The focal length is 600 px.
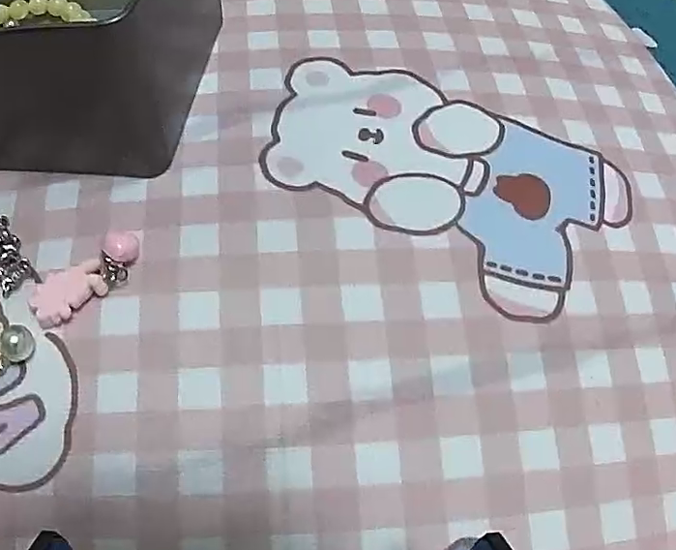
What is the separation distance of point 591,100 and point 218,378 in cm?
19.1

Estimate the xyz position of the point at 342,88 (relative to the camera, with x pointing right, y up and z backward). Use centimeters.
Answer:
(0.3, 7.2, -22.2)

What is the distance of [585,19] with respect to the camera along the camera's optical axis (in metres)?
0.264

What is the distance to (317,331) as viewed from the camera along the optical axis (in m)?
0.175

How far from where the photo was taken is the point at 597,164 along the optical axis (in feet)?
0.711

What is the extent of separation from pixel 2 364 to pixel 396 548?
12.9 cm

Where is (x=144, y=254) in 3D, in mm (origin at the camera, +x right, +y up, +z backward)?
(-60, 8, -182)

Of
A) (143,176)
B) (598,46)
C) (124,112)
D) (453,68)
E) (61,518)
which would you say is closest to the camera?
(61,518)

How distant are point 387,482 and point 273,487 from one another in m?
0.031

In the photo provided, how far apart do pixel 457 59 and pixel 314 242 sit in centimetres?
11.0

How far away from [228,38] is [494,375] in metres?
0.168

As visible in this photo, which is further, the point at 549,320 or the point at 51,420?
the point at 549,320

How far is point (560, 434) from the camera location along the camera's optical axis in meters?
0.166

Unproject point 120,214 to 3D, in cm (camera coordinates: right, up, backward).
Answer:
(-7.1, 2.2, -18.9)

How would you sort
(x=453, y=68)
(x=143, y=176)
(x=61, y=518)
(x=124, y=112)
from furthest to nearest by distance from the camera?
(x=453, y=68), (x=143, y=176), (x=124, y=112), (x=61, y=518)

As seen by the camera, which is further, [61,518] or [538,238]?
[538,238]

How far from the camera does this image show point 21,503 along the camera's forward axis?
5.62 inches

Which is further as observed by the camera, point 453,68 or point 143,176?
point 453,68

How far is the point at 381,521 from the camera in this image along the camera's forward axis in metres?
0.151

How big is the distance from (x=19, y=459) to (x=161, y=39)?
0.131 metres

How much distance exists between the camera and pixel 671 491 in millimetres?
160

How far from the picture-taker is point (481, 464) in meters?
0.160

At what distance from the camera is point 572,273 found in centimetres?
19.2
